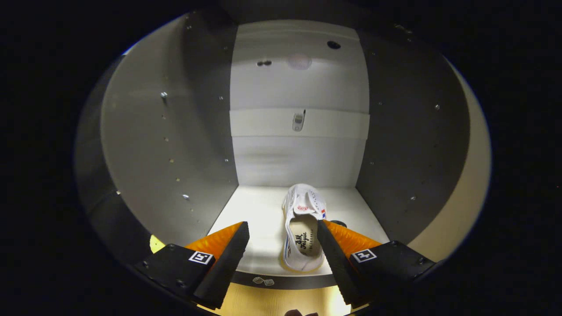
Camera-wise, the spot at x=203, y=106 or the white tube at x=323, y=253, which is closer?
no white tube in this image
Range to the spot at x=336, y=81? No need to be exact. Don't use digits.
eleven inches
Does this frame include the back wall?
yes
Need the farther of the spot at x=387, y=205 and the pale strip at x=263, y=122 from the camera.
the pale strip at x=263, y=122
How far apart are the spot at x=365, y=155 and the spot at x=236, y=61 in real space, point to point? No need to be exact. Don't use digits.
seventeen inches
